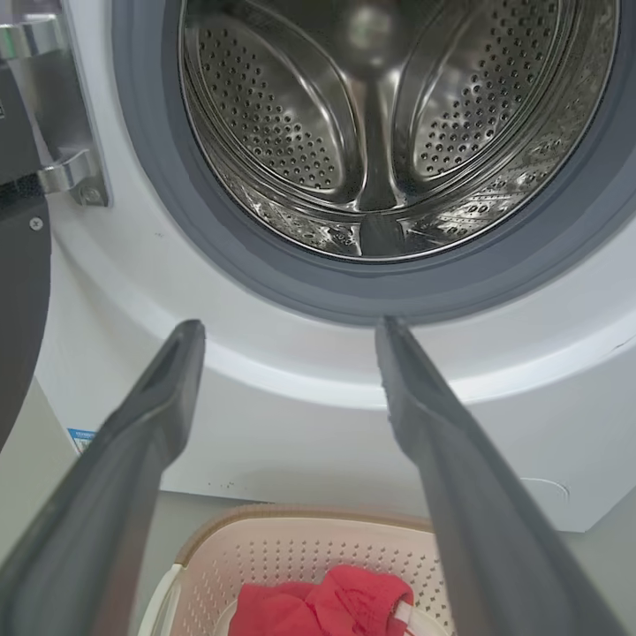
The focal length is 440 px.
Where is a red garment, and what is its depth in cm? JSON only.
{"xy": [339, 608], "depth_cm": 39.2}
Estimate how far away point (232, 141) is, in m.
0.657
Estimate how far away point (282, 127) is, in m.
0.644
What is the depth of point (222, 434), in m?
0.445
